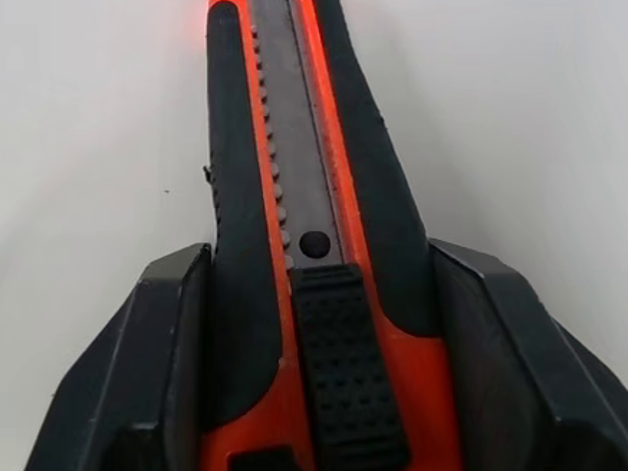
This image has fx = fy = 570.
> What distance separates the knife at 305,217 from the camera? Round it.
10 cm
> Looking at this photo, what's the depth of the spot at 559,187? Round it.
12 cm
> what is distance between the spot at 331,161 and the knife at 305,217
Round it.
1 cm
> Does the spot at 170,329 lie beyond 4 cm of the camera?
yes
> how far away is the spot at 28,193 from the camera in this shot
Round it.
12 cm
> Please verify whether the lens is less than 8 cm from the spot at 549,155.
no
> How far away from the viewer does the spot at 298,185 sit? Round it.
10 cm
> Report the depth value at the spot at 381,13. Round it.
14 cm
